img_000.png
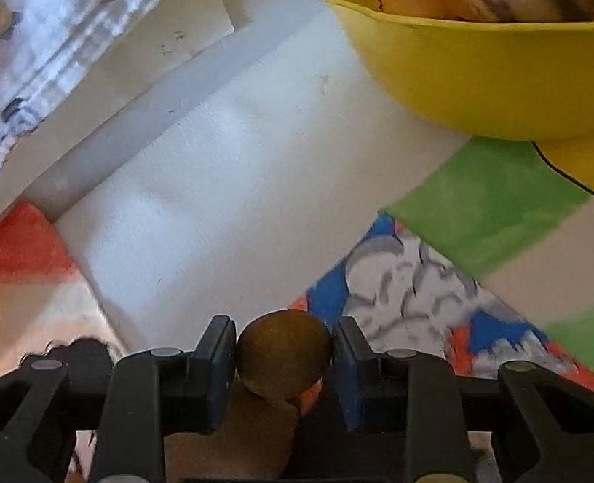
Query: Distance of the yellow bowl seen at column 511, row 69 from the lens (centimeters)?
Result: 16
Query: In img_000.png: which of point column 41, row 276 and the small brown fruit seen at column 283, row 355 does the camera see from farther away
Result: point column 41, row 276
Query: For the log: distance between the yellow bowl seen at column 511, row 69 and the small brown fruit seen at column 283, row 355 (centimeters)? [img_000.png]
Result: 12
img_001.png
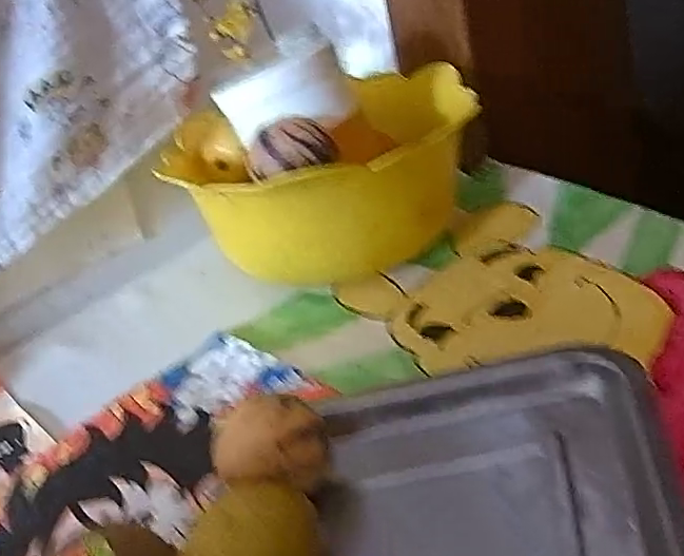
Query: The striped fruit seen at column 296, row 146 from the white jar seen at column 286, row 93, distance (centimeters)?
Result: 5
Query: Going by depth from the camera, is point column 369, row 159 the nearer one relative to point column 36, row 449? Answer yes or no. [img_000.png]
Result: No
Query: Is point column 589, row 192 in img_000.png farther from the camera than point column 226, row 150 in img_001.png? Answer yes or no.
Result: No
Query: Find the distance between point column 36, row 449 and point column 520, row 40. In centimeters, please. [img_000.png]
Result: 15
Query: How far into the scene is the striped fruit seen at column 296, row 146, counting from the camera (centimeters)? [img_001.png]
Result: 44
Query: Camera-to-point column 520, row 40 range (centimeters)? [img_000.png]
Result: 14
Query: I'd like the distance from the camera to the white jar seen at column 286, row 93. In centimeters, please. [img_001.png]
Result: 47
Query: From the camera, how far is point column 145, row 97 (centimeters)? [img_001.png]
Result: 55
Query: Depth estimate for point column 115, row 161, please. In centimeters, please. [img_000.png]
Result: 30
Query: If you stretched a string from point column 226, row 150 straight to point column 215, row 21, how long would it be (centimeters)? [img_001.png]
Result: 10
